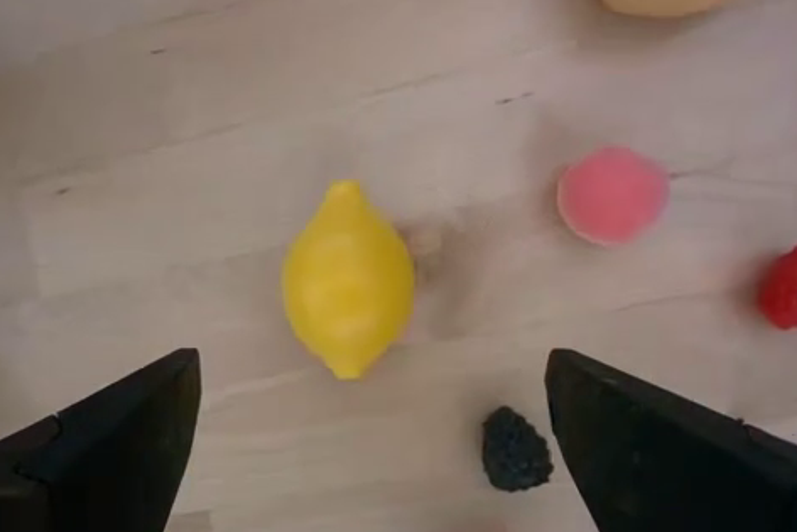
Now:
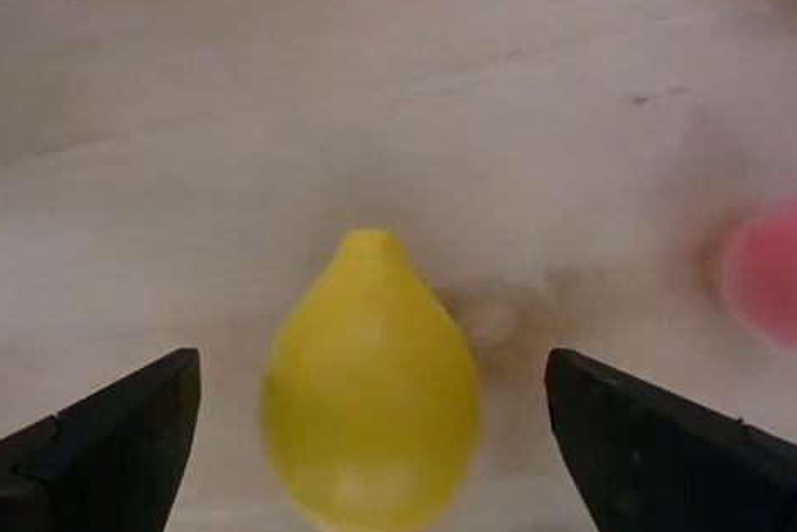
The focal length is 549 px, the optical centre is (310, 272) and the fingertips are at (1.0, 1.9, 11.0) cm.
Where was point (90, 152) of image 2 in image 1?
[170, 151]
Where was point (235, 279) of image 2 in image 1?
[263, 226]
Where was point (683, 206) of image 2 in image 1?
[535, 165]
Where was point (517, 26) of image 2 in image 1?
[433, 60]
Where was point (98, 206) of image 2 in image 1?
[175, 185]
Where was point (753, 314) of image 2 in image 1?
[581, 227]
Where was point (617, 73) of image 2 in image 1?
[491, 86]
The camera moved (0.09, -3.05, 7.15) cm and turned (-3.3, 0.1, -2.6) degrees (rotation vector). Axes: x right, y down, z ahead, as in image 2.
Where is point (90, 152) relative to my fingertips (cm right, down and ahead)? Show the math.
Match in image 1: (170, 151)
Lens distortion: small
With the camera's turn undone = (170, 151) rotated by (3.3, -0.1, 2.6) degrees = (173, 111)
Shift in x = 173 - 90 = 83 px
Pixels from centre = 173 - 310 = -137 px
Depth = (focal length · move right - pixels from centre · move ahead) / shift = (549 · 0.09 - (-137) · 7.15) / 83 = (49.41 - (-979.55)) / 83 = 1028.96 / 83 = 12.4 cm
Right of the camera = (x - centre x) · depth / focal length = (90 - 310) · 12.4 / 549 = -5.0 cm
Down from the camera = (y - centre y) · depth / focal length = (152 - 272) · 12.4 / 549 = -2.7 cm
From the fingertips = (right, down, depth) - fingertips = (-5.0, -2.7, 12.4) - (1.0, 1.9, 11.0) = (-6.0, -4.6, 1.4) cm
Would closing now pinch that exact spot? no
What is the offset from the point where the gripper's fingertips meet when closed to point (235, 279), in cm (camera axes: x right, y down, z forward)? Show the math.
Match in image 1: (263, 226)
Lens distortion: small
With the camera's turn undone = (263, 226) rotated by (3.3, -0.1, 2.6) degrees = (265, 192)
Shift in y = 192 - 279 = -87 px
Pixels from centre = 192 - 272 = -80 px
Depth = (focal length · move down - pixels from centre · move ahead) / shift = (549 · (-3.05) - (-80) · 7.15) / (-87) = (-1674.45 - (-572)) / (-87) = -1102.45 / (-87) = 12.7 cm
Right of the camera = (x - centre x) · depth / focal length = (235 - 310) · 12.7 / 549 = -1.7 cm
Down from the camera = (y - centre y) · depth / focal length = (279 - 272) · 12.7 / 549 = 0.2 cm
From the fingertips = (right, down, depth) - fingertips = (-1.7, 0.2, 12.7) - (1.0, 1.9, 11.0) = (-2.7, -1.7, 1.7) cm
Would closing now pinch that exact spot? no
